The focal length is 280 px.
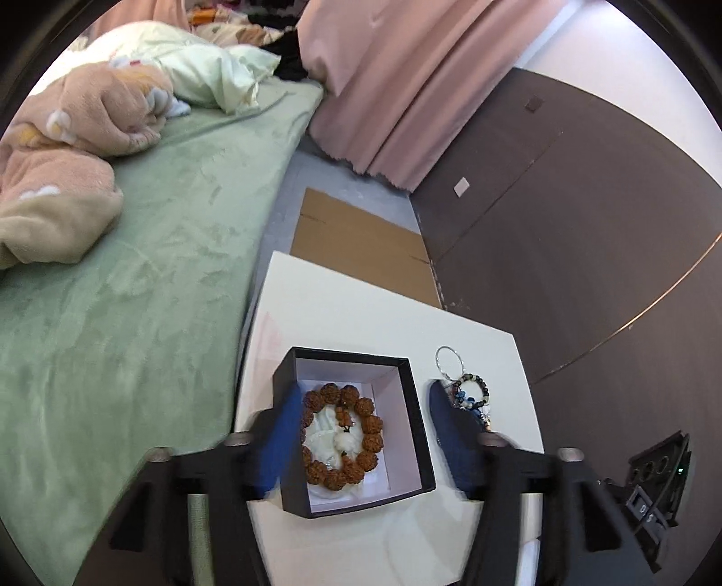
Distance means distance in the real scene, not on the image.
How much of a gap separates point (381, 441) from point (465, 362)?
19.5cm

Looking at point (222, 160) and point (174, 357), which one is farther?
point (222, 160)

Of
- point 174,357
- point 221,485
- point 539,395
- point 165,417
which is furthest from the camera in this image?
point 539,395

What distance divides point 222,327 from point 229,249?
9.6cm

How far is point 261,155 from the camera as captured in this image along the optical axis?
0.414 metres

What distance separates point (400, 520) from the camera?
0.199m

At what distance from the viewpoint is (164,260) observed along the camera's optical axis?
22.0 centimetres

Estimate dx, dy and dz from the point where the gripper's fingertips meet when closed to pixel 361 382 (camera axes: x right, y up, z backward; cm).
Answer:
(-0.1, -3.1, -12.9)

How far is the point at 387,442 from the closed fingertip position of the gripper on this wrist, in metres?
0.131

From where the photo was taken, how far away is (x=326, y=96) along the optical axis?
3.518 ft

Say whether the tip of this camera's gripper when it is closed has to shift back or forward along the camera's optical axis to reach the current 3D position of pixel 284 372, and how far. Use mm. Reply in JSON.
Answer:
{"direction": "forward", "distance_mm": 60}

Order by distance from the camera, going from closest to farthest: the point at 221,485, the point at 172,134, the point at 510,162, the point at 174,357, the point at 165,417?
1. the point at 221,485
2. the point at 165,417
3. the point at 174,357
4. the point at 172,134
5. the point at 510,162

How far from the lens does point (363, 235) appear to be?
1.208m

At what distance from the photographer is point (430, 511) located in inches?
8.54

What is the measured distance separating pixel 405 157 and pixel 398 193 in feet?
0.969

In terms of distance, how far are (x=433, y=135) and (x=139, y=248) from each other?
153.9 centimetres

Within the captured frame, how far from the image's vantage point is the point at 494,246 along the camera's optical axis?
98.7cm

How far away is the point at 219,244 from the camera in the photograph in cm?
26.8

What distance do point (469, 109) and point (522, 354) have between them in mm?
1333

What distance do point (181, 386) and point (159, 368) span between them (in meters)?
0.024

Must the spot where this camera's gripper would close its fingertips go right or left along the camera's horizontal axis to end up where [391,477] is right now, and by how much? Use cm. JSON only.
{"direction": "right", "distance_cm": 2.5}

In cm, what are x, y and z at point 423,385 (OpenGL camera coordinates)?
(7.0, -8.2, -30.6)

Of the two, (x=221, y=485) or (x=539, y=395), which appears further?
(x=539, y=395)

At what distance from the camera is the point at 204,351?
0.205 m

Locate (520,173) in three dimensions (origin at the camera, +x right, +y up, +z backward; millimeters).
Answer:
(648, 579, -905)

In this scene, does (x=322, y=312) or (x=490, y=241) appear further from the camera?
(x=490, y=241)

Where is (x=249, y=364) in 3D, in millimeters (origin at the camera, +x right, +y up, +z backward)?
(-95, -43, -218)
